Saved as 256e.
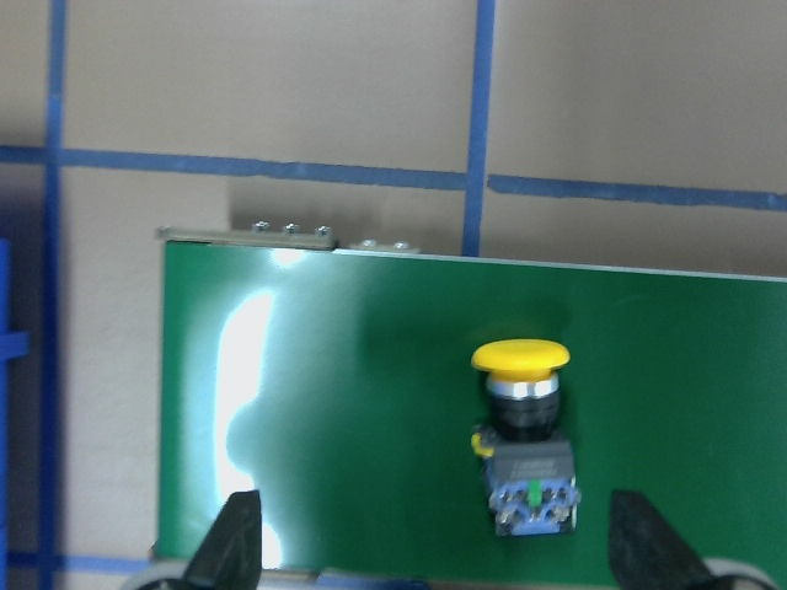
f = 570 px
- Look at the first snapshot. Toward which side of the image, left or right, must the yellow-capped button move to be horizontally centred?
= left
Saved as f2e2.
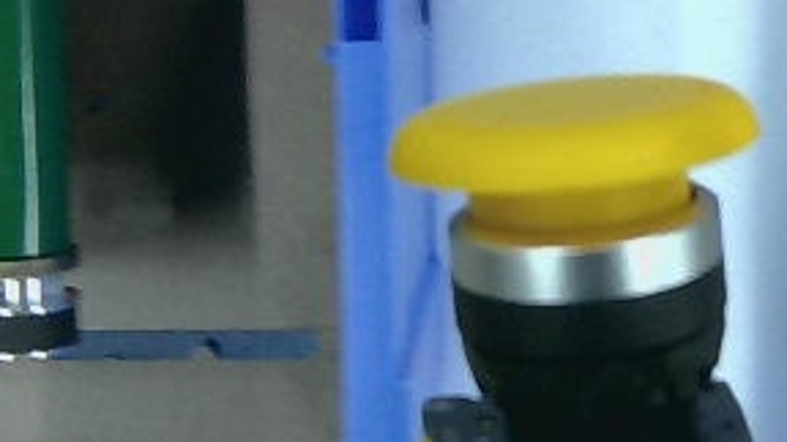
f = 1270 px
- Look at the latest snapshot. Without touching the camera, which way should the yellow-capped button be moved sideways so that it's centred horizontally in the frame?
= left
